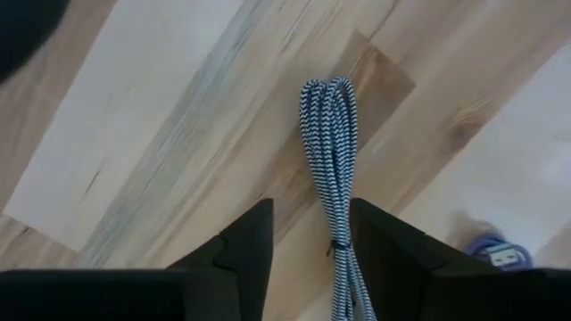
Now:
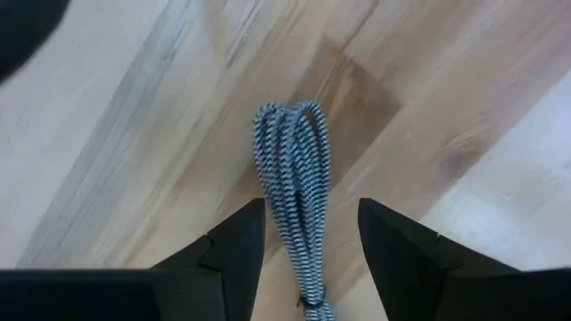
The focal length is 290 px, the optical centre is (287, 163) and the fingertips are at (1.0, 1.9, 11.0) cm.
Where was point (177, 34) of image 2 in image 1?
[247, 27]
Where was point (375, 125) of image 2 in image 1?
[393, 100]
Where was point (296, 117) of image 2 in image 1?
[334, 89]
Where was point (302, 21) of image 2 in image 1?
[339, 18]
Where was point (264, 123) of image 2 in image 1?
[310, 93]
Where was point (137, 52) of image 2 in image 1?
[216, 41]
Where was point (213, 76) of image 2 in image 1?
[270, 60]
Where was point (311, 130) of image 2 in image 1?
[344, 101]
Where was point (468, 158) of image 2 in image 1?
[469, 130]
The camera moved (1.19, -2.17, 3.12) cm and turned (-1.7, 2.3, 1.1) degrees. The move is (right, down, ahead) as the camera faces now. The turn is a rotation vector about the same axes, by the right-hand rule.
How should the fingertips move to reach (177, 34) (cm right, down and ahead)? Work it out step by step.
Match in image 1: (247, 27)
Lens distortion: small
With the camera's turn undone = (247, 27) rotated by (1.7, -2.3, -1.1) degrees = (232, 16)
Shift in x = 232 - 177 = 55 px
Pixels from centre = 232 - 287 = -55 px
Depth = (focal length * move right - pixels from centre * move ahead) / shift = (290 * 1.19 - (-55) * 3.12) / 55 = (345.1 - (-171.6)) / 55 = 516.7 / 55 = 9.4 cm
Right of the camera = (x - centre x) * depth / focal length = (177 - 287) * 9.4 / 290 = -3.6 cm
Down from the camera = (y - centre y) * depth / focal length = (34 - 163) * 9.4 / 290 = -4.2 cm
Offset = (right, down, depth) - fingertips = (-3.6, -4.2, 9.4) - (1.0, 1.9, 11.0) = (-4.6, -6.1, -1.6) cm
If I closed now, would that point be between the fingertips? no
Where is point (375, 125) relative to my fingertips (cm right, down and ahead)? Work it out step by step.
Match in image 1: (393, 100)
Lens distortion: small
With the camera's turn undone = (393, 100) rotated by (1.7, -2.3, -1.1) degrees = (379, 90)
Shift in y = 90 - 125 = -35 px
Pixels from centre = 90 - 163 = -73 px
Depth = (focal length * move down - pixels from centre * move ahead) / shift = (290 * (-2.17) - (-73) * 3.12) / (-35) = (-629.3 - (-227.76)) / (-35) = -401.54 / (-35) = 11.5 cm
Right of the camera = (x - centre x) * depth / focal length = (375 - 287) * 11.5 / 290 = 3.5 cm
Down from the camera = (y - centre y) * depth / focal length = (125 - 163) * 11.5 / 290 = -1.5 cm
Offset = (right, down, depth) - fingertips = (3.5, -1.5, 11.5) - (1.0, 1.9, 11.0) = (2.5, -3.4, 0.5) cm
If I closed now, would that point be between the fingertips? no
